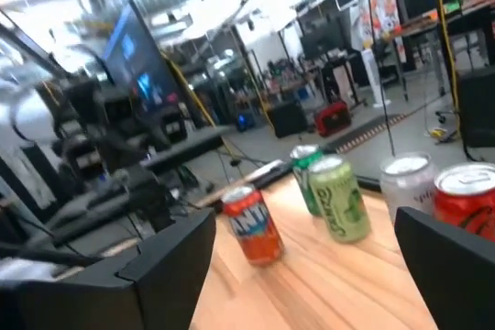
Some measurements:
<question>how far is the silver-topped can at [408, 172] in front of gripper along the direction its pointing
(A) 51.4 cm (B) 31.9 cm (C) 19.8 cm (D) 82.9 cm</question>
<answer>C</answer>
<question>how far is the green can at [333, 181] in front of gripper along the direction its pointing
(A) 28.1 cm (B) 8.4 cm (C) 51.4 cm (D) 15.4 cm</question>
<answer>A</answer>
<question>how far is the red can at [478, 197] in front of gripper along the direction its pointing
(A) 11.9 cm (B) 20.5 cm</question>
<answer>A</answer>
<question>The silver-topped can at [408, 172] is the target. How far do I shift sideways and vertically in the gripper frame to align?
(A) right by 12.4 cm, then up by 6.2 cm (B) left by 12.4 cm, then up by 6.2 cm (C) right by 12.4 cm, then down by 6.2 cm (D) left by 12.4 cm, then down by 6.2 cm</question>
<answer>C</answer>
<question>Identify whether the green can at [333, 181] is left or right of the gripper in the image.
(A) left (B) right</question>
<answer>B</answer>
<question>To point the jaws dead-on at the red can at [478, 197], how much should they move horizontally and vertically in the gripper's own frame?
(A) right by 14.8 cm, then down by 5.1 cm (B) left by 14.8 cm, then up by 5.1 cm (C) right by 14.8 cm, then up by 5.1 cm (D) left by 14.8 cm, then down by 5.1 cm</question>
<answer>A</answer>
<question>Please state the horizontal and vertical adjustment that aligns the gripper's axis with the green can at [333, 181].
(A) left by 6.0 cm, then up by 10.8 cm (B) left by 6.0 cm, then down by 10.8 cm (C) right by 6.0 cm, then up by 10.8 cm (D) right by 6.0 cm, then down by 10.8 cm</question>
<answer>D</answer>
